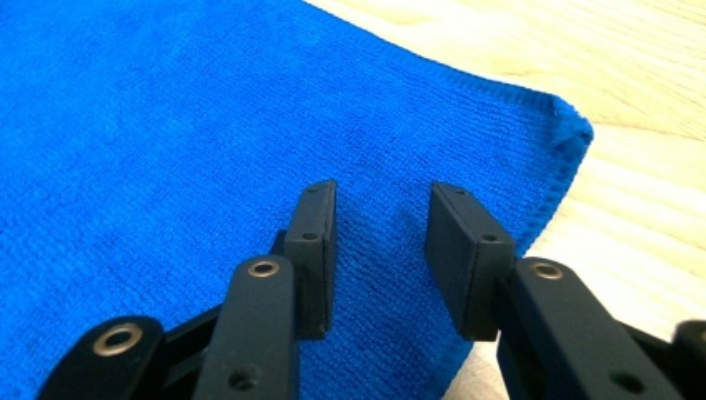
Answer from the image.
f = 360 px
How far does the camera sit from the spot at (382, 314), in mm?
93 millimetres
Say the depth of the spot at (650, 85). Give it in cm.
14.1 centimetres
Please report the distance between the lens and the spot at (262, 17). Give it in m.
0.160 metres
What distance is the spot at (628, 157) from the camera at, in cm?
12.6 centimetres
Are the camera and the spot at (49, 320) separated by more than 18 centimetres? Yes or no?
No
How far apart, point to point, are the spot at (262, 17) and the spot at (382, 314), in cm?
13.8 centimetres
